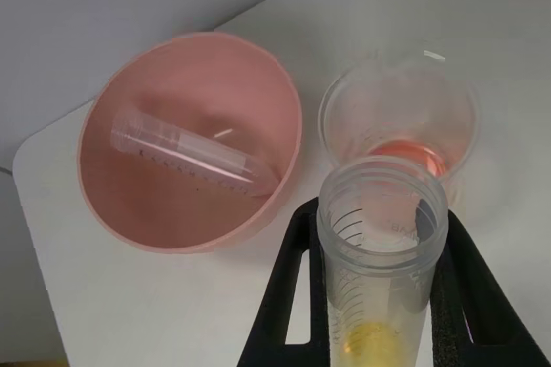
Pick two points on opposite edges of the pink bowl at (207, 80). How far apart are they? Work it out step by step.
Actual size ≈ 14.4 cm
Edges: (79, 142), (299, 142)
Apparent size = 299 − 79 = 220 px
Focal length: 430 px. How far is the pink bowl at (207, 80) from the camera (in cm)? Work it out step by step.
Depth = focal length × actual size / apparent size = 430 × 14.4 / 220 = 28.1 cm
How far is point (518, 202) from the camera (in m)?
0.30
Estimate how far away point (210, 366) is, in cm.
30.9
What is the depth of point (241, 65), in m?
0.29
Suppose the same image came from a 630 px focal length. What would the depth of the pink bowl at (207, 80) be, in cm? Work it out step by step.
Depth = focal length × actual size / apparent size = 630 × 14.4 / 220 = 41.2 cm
